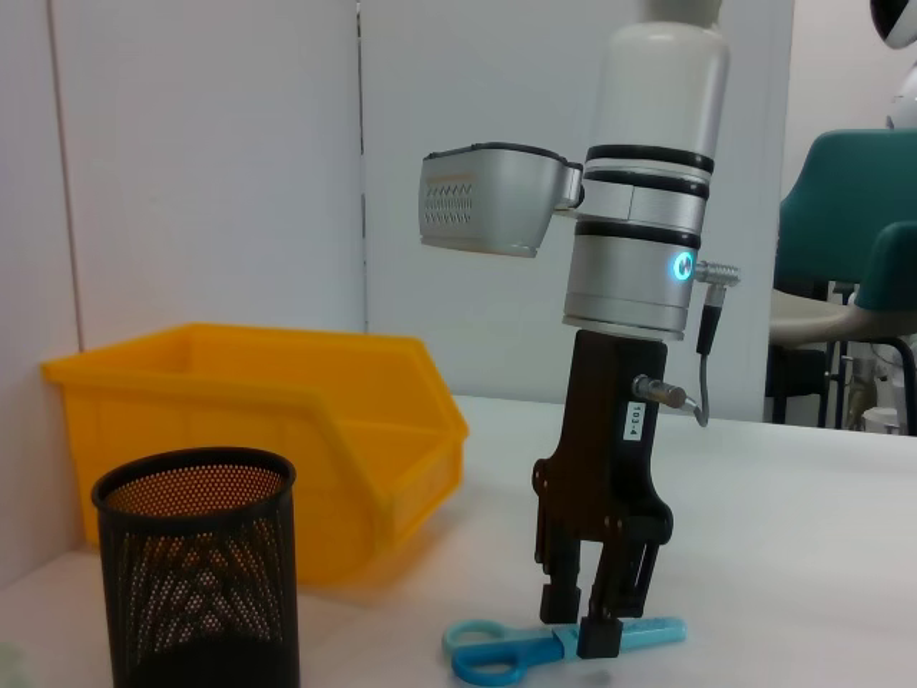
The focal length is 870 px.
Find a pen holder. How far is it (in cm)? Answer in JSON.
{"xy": [195, 522], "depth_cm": 33.5}
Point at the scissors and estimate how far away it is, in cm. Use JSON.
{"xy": [479, 645], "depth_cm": 41.9}
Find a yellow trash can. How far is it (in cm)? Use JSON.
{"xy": [358, 409], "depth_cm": 59.5}
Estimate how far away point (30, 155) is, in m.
0.493
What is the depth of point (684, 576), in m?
0.503
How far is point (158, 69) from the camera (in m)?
0.588
